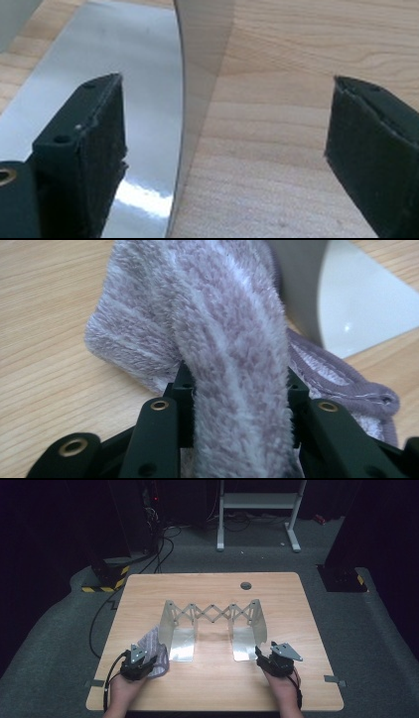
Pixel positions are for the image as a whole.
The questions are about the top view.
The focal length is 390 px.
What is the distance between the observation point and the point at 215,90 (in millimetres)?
179

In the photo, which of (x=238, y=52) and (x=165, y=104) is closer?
(x=165, y=104)

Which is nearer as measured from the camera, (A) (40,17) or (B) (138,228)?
(B) (138,228)

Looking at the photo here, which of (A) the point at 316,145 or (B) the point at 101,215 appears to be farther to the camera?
(A) the point at 316,145

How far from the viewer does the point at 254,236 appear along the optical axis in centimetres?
13.7

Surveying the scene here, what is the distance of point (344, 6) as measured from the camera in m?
0.22

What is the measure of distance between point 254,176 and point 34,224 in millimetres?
106

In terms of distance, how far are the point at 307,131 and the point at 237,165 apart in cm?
3.5

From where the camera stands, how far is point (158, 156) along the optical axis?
0.16 meters

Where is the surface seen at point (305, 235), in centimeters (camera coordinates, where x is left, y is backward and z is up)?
(-3.3, -13.8, -4.0)

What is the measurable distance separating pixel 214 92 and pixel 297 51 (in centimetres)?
5.3

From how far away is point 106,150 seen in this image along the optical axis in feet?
0.28

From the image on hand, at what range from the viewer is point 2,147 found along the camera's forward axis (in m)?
0.16

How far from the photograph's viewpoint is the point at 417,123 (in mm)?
77

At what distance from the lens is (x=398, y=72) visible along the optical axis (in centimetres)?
19.0

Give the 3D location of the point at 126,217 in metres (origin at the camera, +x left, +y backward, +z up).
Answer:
(0.030, -0.140, -0.035)
